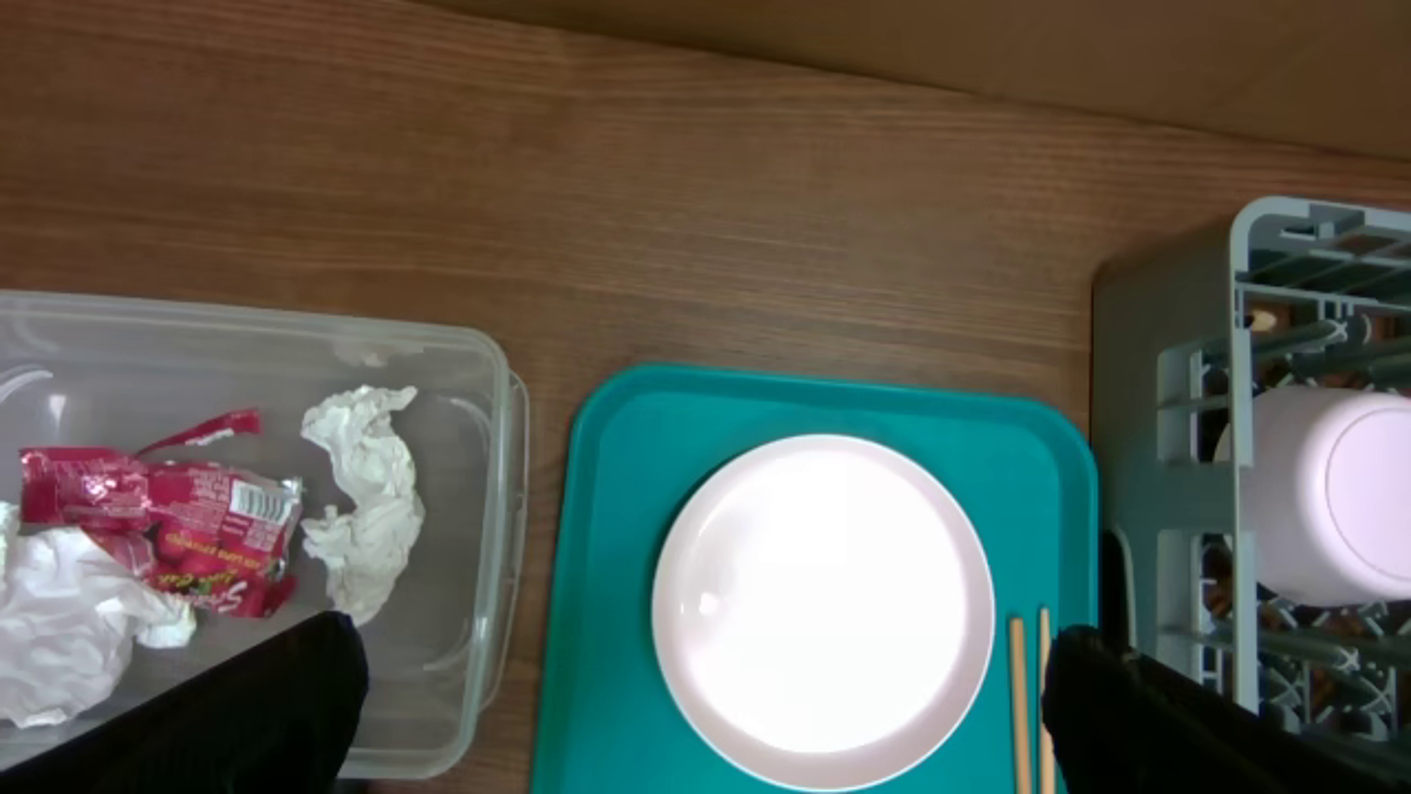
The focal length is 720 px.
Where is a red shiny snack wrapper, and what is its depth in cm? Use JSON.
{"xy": [188, 519], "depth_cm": 36.4}
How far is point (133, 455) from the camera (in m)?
0.36
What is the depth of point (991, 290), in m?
0.44
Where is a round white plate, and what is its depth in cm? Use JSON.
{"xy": [821, 592], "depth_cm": 40.1}
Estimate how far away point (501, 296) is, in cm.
42.0
